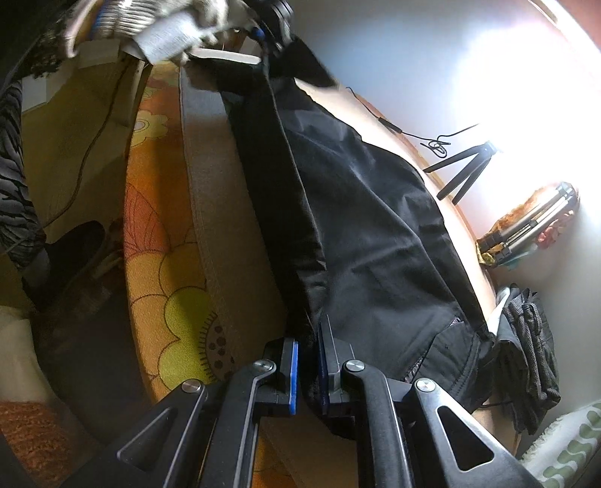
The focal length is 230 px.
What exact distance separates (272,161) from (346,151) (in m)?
0.15

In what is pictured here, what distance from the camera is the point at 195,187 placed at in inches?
5.69

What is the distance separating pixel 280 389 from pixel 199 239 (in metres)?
0.10

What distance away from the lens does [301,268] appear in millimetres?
122

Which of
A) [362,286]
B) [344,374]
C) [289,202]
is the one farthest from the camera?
[362,286]

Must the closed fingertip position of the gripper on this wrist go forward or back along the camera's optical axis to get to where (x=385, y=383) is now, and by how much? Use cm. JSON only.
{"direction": "back", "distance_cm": 6.2}

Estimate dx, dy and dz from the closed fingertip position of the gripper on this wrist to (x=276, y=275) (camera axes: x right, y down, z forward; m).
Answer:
(-0.016, -0.028, 0.004)

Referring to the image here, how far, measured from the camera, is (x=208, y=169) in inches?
6.20

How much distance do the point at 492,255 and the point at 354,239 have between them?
0.42 m

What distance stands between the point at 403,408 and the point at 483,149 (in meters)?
0.52

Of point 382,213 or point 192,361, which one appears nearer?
point 192,361

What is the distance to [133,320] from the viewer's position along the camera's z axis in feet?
0.31

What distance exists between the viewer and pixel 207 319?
0.11 metres

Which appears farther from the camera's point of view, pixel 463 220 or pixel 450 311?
pixel 463 220

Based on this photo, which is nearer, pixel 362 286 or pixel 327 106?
pixel 362 286

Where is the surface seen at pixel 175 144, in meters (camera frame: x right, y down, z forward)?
(-0.105, -0.097, 0.155)

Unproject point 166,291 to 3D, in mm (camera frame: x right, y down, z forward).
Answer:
(-72, 16, 108)

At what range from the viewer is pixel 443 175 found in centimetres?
49.8

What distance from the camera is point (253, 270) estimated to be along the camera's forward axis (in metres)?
0.14

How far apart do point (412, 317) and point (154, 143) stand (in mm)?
255

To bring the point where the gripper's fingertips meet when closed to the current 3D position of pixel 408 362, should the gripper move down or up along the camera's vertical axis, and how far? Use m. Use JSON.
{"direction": "down", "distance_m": 0.039}

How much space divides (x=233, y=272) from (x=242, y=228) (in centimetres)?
3.3

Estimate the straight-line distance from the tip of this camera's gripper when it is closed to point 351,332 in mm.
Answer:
34

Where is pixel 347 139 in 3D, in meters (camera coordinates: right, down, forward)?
(0.057, -0.151, 0.258)

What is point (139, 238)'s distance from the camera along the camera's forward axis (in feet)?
0.37

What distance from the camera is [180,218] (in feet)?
0.43

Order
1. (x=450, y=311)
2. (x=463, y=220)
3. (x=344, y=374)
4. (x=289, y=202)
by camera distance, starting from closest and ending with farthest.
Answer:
(x=344, y=374)
(x=289, y=202)
(x=450, y=311)
(x=463, y=220)
